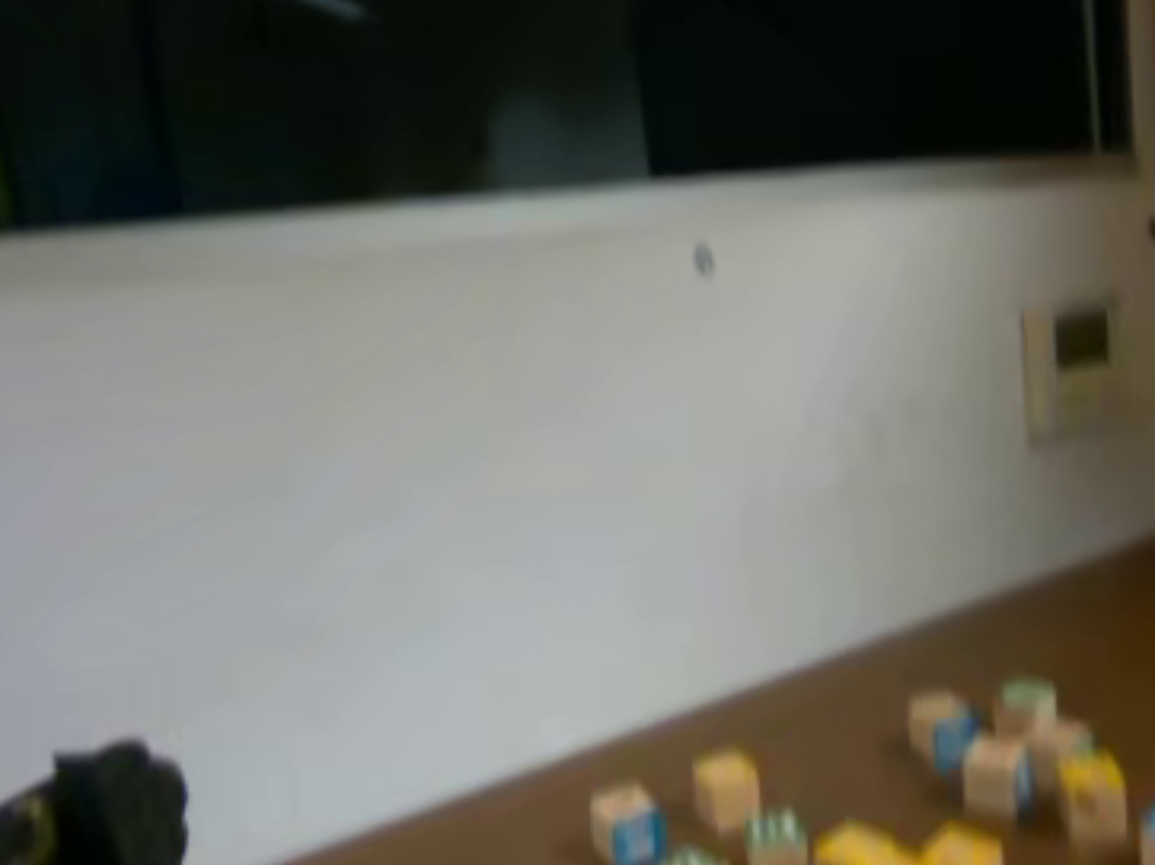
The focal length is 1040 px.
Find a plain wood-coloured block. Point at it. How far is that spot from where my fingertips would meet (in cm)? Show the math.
Where the fingertips would meet: at (684, 793), depth ≈ 9.5 cm
Plain wood-coloured block: at (725, 774), depth ≈ 62.0 cm
Forward = object depth - fingertip depth = 62.0 - 9.5 = 52.5 cm
Right of the fingertips ≈ 2.0 cm
Down from the fingertips ≈ 17.4 cm
Straight-line distance = √(forward² + right² + down²) = √(52.5² + 2.0² + 17.4²) = 55.3 cm
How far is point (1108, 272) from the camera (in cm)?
104.2
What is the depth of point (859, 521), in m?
0.870
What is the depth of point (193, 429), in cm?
58.9
